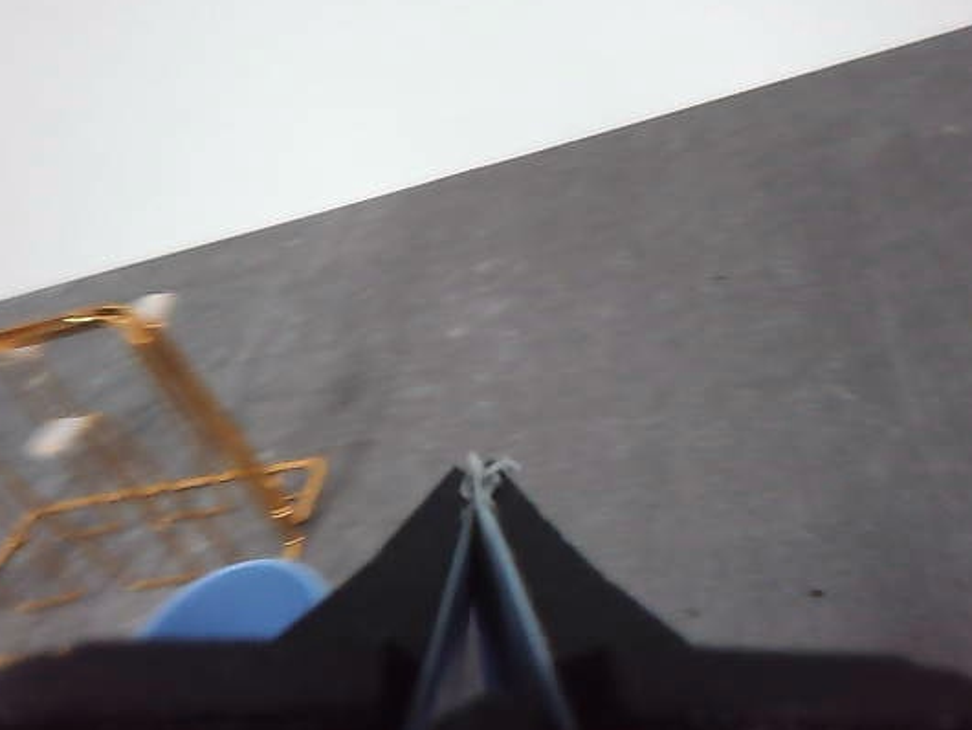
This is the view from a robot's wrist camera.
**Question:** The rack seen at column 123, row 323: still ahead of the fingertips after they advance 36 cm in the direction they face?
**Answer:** no

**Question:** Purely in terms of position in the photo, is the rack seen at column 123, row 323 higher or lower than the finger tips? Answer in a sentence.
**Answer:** The rack seen at column 123, row 323 is higher in the photo.

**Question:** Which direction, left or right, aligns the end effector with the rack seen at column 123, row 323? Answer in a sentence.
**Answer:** Compared with the jaws, the rack seen at column 123, row 323 is off to the left.

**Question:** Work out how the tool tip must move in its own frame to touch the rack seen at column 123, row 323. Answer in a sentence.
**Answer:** The gripper should go 16.2 cm left, 6.3 cm down and 23.5 cm forward.

